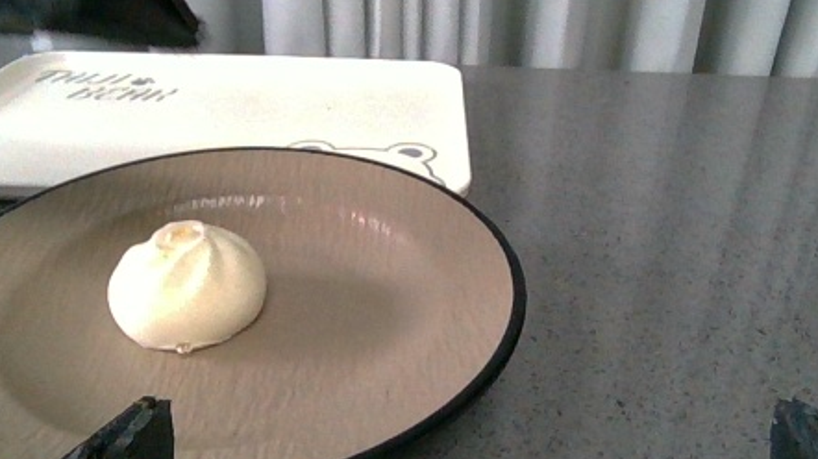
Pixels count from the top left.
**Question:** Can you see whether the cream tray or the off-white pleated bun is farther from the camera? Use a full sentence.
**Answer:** Ranking the cream tray and the off-white pleated bun by depth, the farther comes out as the cream tray.

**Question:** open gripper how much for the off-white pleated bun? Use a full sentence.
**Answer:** The width of the off-white pleated bun is 0.058 m.

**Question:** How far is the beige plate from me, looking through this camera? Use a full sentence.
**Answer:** As far as I can tell, the beige plate is 0.305 m from the camera.

